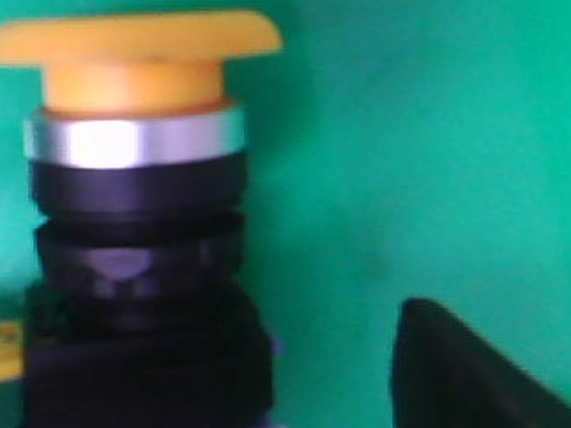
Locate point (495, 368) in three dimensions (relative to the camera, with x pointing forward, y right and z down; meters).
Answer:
(0.099, 0.022, 0.016)

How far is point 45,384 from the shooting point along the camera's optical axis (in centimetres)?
10.3

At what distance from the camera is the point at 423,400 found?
0.108 meters

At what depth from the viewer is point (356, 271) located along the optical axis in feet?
0.489

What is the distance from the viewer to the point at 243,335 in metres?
0.112

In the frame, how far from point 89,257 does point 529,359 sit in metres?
0.091

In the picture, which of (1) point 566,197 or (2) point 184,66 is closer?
(2) point 184,66

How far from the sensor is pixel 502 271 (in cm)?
15.8

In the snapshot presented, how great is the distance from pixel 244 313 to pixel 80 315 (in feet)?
0.073

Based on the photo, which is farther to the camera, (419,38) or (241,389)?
(419,38)

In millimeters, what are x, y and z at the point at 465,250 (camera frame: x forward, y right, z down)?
(155, 30, 6)

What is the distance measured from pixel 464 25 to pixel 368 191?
32mm

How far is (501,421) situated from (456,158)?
2.73 inches

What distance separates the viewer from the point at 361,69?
14.4 centimetres

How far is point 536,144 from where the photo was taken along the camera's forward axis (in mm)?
156

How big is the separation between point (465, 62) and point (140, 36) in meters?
0.068

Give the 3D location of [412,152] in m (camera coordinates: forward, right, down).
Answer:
(0.149, 0.021, -0.010)

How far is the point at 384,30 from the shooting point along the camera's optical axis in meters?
0.144

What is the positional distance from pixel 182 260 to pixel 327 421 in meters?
0.058

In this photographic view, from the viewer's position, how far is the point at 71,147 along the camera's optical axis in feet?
0.333

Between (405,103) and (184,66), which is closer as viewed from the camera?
(184,66)
